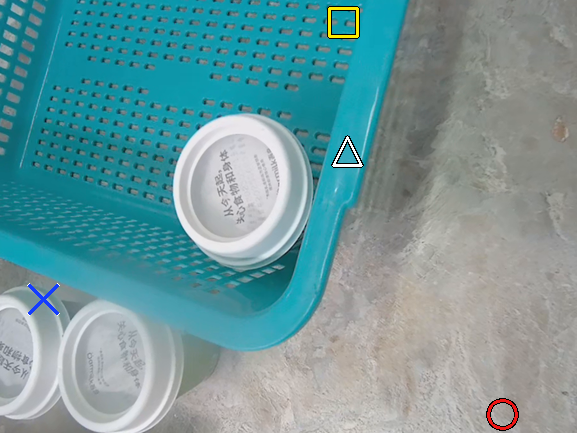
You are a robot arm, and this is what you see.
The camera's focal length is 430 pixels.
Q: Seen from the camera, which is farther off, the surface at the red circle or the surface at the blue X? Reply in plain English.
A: The surface at the blue X is further away.
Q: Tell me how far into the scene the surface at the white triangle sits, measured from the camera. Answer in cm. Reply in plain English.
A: Its depth is about 16.7 centimeters.
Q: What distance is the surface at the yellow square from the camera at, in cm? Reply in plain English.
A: 28.9 centimeters, roughly.
